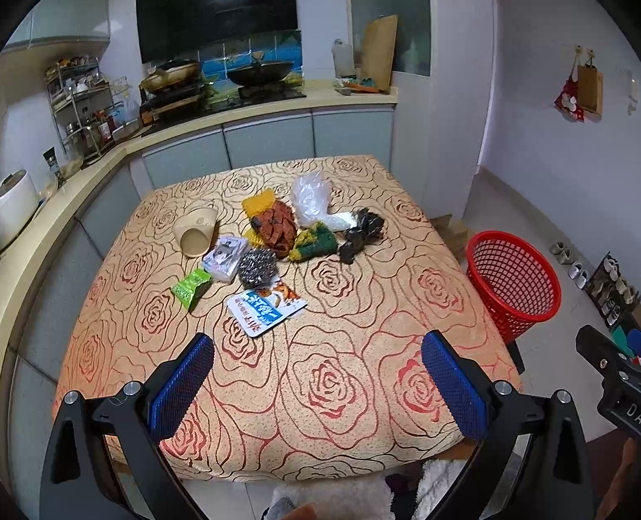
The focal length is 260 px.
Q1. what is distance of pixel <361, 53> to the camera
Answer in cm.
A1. 99.0 cm

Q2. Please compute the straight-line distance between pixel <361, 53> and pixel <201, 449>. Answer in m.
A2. 1.539 m

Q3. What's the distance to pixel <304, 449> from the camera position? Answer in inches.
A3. 7.4 in

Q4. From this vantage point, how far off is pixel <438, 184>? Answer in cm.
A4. 99.2 cm

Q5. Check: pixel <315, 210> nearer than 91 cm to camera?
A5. yes

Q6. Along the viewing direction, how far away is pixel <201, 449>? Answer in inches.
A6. 7.2 in

